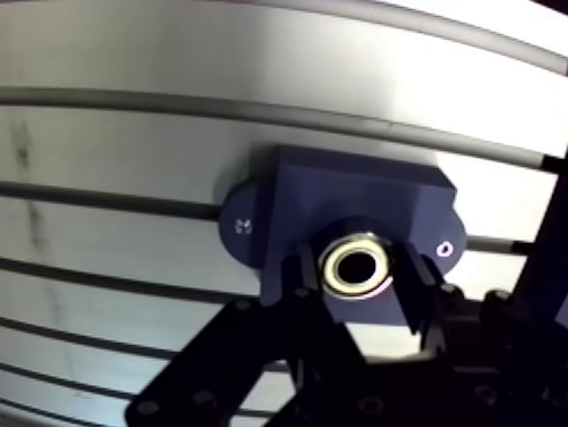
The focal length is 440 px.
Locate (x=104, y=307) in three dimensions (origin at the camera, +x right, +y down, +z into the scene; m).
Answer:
(-0.102, 0.053, 0.229)

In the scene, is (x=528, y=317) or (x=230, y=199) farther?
(x=230, y=199)

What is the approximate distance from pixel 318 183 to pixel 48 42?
5.27 inches

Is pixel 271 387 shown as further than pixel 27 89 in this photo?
Yes

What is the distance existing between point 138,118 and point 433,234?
0.137 metres

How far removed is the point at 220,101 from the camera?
0.603ft

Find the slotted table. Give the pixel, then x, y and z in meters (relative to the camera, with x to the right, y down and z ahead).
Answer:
[85, 136], at (-0.091, -0.035, 0.183)

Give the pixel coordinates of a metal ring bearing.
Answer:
(332, 264)

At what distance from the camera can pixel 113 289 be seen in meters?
0.224

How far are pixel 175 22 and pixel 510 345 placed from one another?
17.4cm

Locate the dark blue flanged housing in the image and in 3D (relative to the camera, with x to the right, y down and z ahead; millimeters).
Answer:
(352, 199), at (27, -6, 171)

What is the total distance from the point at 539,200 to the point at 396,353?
0.402 feet

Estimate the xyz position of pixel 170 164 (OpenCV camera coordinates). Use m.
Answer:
(-0.051, -0.022, 0.190)

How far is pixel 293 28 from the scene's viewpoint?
0.164 metres

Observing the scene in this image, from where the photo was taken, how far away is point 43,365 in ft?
0.836

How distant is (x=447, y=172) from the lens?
193mm

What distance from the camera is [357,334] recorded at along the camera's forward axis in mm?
239

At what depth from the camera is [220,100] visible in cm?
18.4

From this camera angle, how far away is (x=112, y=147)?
185 millimetres

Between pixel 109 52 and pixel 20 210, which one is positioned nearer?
pixel 109 52
